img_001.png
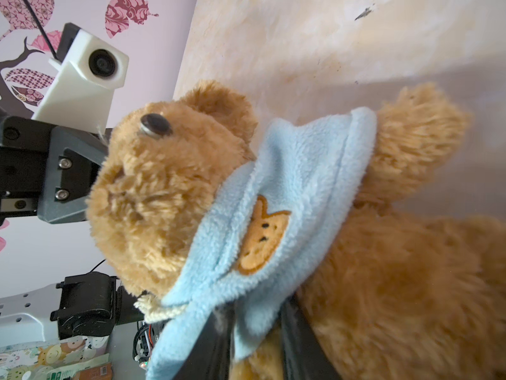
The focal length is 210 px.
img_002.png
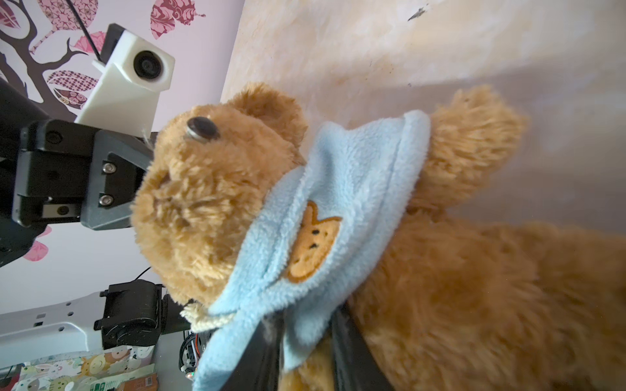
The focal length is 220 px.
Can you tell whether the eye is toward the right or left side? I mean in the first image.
left
